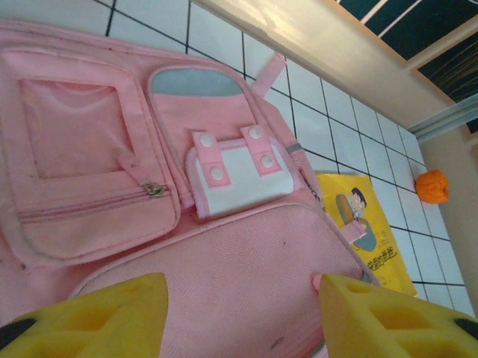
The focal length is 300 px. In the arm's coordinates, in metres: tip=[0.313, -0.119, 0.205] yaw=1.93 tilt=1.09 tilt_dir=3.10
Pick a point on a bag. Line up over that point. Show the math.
Bag: at (146, 162)
Spot straight below the gripper: (94, 317)
Offset right in the image ≈ 0.004 m
Offset up in the image ≈ 0.118 m
Image right, in the arm's axes = (cos(yaw), sin(yaw)) = (cos(1.93), sin(1.93)) = (-0.352, 0.936)
Image up, in the arm's axes = (-sin(yaw), cos(yaw)) = (-0.936, -0.352)
Move = offset right * image right + offset up * image up = 0.004 * (-0.352, 0.936) + 0.118 * (-0.936, -0.352) = (-0.112, -0.038) m
Goal = tip + move = (0.313, -0.119) + (-0.112, -0.038) = (0.201, -0.157) m
Distance to move = sqrt((-0.112)^2 + (-0.038)^2) = 0.118 m
Lined up before the move (within 0.02 m)? 0.118 >= 0.02, so no
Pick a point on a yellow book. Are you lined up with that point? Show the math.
Yellow book: at (351, 199)
Spot straight below the gripper: (94, 317)
Offset right in the image ≈ 0.350 m
Offset up in the image ≈ 0.188 m
Image right, in the arm's axes = (cos(yaw), sin(yaw)) = (cos(1.93), sin(1.93)) = (-0.352, 0.936)
Image up, in the arm's axes = (-sin(yaw), cos(yaw)) = (-0.936, -0.352)
Move = offset right * image right + offset up * image up = 0.350 * (-0.352, 0.936) + 0.188 * (-0.936, -0.352) = (-0.299, 0.261) m
Goal = tip + move = (0.313, -0.119) + (-0.299, 0.261) = (0.014, 0.142) m
Distance to move = sqrt((-0.299)^2 + 0.261^2) = 0.397 m
Lined up (within 0.02 m)? 0.397 >= 0.02, so no
